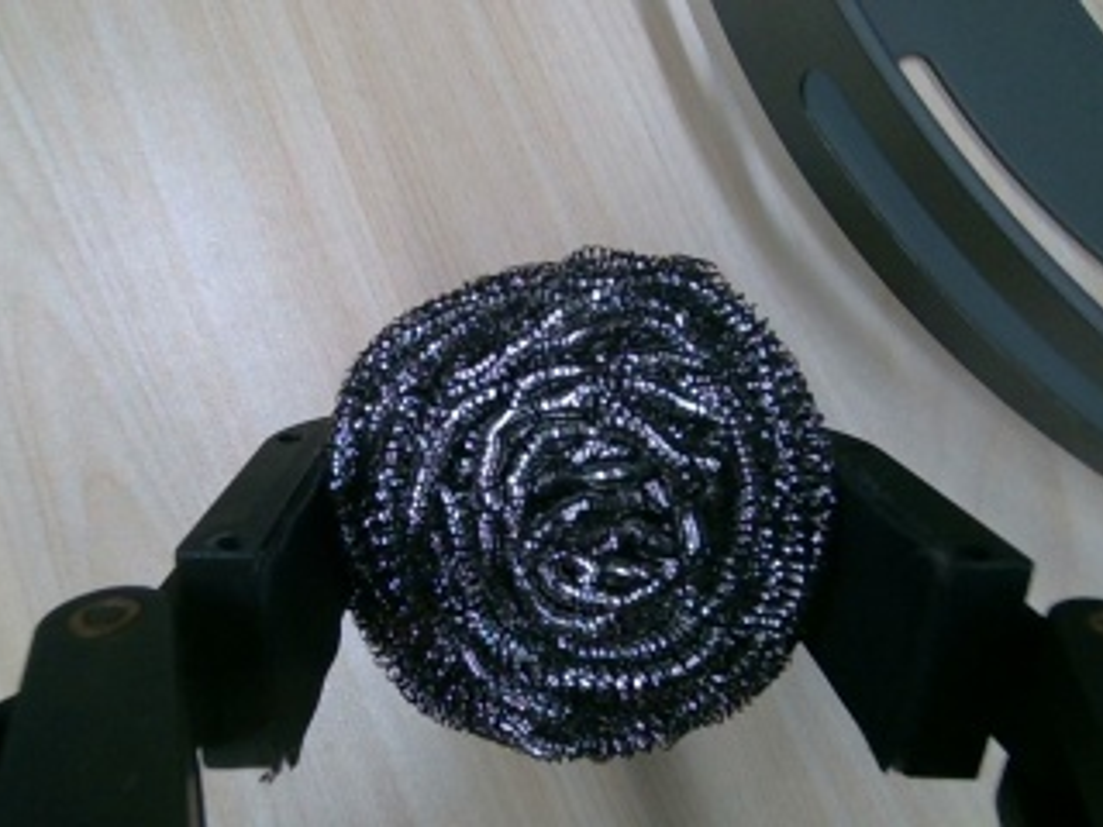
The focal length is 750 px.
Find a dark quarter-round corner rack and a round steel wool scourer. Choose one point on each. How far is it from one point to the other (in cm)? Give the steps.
Dark quarter-round corner rack: at (1094, 146), depth: about 15.4 cm
Round steel wool scourer: at (584, 491), depth: about 6.4 cm
Difference in the image plane: about 13.3 cm
Depth difference = 15.4 - 6.4 = 9.0 cm
Straight-line distance = sqrt(difference in the image plane^2 + depth difference^2) = sqrt(13.3^2 + 9.0^2) = 16.1 cm
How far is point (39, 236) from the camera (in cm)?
16.7
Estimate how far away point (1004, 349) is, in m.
0.144
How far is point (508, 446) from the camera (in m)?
0.065
